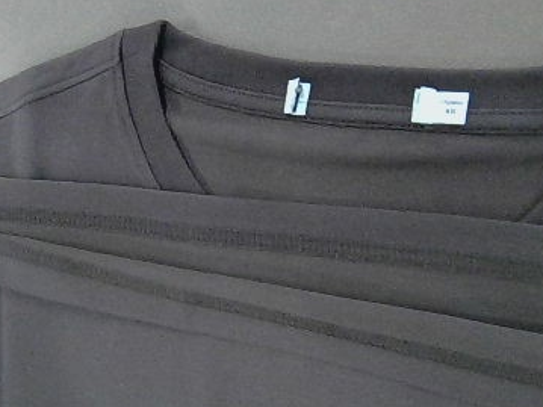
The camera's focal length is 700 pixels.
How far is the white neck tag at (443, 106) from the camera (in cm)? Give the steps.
Real size ≈ 1.9 cm
Endpoints: (414, 103), (466, 109)
Size in pixels = sqrt((466 - 414)^2 + (109 - 103)^2) = 52 px
Depth = focal length * real size / size in pixels = 700 * 1.9 / 52 = 25.6 cm
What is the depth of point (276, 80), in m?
0.281
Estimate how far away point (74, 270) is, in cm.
32.6
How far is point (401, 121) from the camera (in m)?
0.266
